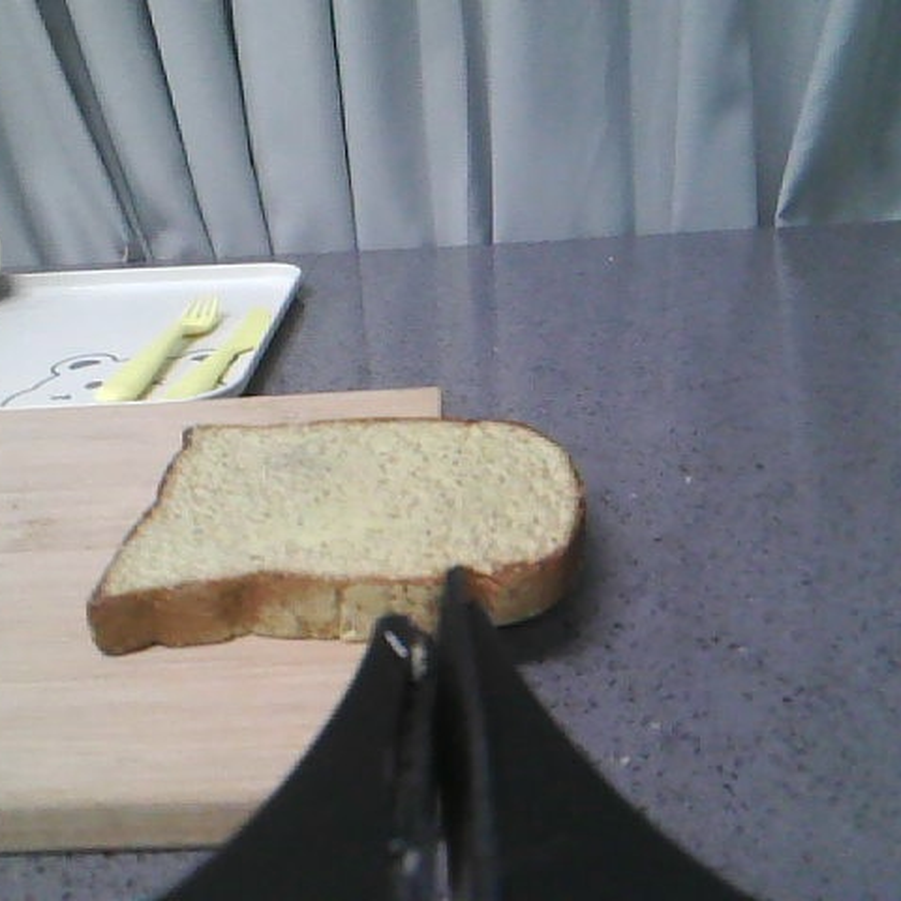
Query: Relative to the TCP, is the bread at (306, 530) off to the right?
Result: Nope.
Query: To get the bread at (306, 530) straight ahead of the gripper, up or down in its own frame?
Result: Down.
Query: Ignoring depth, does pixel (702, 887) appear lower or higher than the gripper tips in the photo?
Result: Lower.
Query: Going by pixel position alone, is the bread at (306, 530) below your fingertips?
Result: Nope.
